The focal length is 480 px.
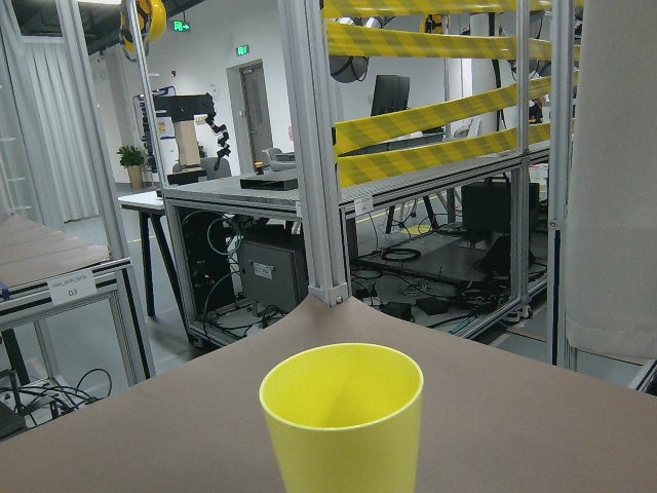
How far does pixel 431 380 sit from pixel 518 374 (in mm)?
71

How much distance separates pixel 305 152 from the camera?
19.57 inches

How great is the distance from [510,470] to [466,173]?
5.578 ft

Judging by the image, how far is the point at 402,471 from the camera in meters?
0.21

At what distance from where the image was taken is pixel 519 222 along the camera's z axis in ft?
7.34

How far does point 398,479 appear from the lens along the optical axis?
0.21 m

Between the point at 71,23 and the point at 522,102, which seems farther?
the point at 522,102

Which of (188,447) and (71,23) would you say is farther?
(71,23)

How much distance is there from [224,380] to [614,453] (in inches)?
12.07

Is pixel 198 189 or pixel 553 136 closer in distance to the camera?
pixel 553 136

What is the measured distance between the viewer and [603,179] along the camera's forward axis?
82.5cm

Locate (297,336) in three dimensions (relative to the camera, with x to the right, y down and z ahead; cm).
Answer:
(-3.3, 9.3, 50.6)

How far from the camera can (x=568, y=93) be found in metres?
0.87

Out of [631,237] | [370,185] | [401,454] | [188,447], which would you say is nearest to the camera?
[401,454]

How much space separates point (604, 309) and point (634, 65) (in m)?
0.42

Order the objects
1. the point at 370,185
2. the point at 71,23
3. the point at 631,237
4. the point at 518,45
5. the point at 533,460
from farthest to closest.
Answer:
the point at 518,45
the point at 370,185
the point at 71,23
the point at 631,237
the point at 533,460

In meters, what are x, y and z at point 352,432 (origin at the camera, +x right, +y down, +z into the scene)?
(0.010, 0.074, 0.192)

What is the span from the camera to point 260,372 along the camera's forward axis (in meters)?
0.44

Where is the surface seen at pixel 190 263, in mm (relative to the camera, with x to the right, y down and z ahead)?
(-692, 75, 2387)

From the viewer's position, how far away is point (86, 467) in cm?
33.5

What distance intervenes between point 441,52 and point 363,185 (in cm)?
59.9

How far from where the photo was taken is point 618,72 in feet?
2.56

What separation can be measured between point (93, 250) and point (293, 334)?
77.2 centimetres
